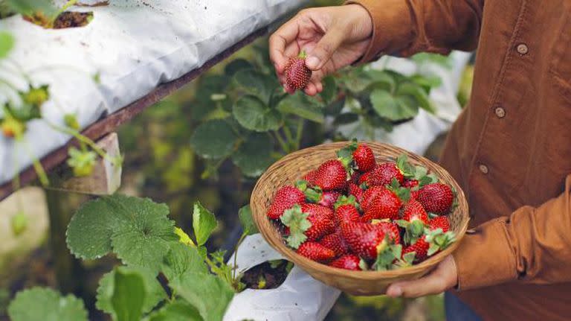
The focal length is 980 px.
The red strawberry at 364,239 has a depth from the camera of 1.036 metres.
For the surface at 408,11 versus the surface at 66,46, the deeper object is the surface at 408,11.
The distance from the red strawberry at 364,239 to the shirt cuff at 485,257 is 0.138 metres.
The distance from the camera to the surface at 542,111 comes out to 1.103 metres.
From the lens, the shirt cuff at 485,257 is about 1.061 metres away.
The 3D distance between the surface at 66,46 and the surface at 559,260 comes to 0.565 metres.
